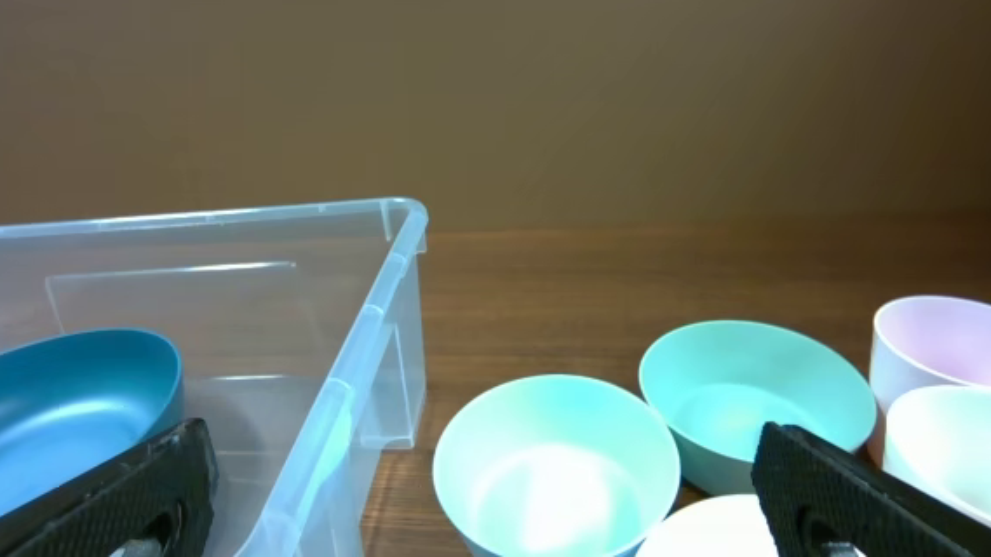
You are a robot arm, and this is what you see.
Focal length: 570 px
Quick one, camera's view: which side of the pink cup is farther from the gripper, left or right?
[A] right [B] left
A
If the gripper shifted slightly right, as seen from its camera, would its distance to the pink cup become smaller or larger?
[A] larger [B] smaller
B
